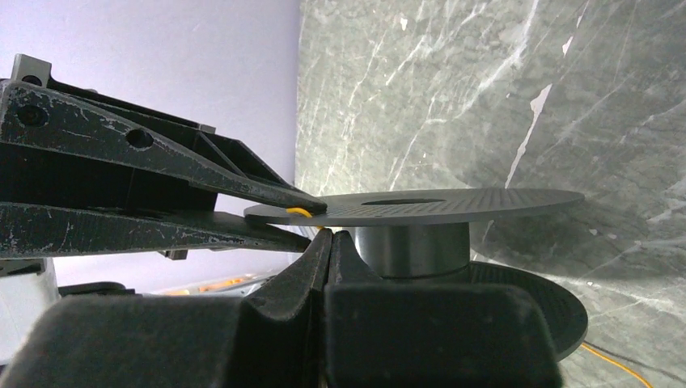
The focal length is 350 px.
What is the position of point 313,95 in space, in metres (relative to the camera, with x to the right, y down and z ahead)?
(-0.063, -0.170, 0.619)

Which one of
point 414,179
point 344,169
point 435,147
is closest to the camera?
point 435,147

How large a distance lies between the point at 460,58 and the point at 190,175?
24.6 centimetres

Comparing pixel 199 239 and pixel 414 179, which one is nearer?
pixel 199 239

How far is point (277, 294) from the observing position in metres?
0.077

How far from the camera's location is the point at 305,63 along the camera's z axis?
2.054 ft

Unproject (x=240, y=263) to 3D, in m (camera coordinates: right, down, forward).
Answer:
(-0.275, 0.182, 0.888)

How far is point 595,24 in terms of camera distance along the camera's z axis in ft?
0.656

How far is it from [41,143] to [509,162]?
10.82 inches

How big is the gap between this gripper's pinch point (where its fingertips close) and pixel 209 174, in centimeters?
5.9

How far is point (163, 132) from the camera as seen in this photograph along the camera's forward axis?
16.7 centimetres

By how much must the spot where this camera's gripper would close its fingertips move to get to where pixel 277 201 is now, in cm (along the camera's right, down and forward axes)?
(-2.5, -1.5, 0.4)

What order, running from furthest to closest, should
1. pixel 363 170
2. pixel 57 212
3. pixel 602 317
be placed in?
pixel 363 170, pixel 602 317, pixel 57 212

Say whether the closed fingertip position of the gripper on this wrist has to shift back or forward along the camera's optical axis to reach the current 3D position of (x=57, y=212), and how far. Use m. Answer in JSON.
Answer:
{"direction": "back", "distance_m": 0.018}

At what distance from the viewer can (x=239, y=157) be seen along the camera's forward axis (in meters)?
0.193

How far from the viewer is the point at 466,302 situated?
0.033 metres

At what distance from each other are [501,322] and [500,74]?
272 millimetres

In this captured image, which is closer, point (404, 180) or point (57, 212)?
point (57, 212)

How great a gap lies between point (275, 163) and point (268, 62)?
8.80 inches

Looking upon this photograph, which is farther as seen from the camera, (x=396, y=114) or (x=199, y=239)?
(x=396, y=114)

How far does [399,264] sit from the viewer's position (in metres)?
0.185

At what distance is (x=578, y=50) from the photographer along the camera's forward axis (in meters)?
0.210

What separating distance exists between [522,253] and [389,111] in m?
0.216

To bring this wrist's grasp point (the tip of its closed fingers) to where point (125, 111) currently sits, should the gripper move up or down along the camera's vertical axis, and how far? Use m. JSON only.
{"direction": "up", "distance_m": 0.055}

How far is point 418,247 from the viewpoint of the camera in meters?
0.183

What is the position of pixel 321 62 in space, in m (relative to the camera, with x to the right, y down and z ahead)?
(-0.045, -0.209, 0.565)

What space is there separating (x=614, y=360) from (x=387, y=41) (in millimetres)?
346
